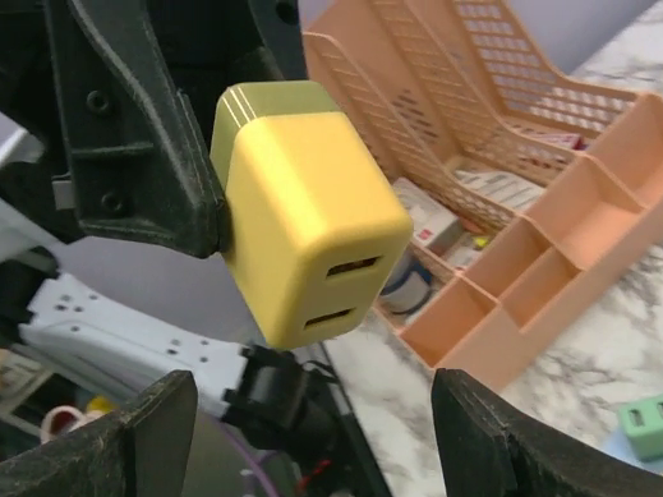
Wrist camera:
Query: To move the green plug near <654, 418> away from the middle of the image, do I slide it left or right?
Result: right
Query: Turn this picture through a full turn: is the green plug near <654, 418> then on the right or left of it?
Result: right
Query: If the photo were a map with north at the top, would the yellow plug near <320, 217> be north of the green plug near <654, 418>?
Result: yes
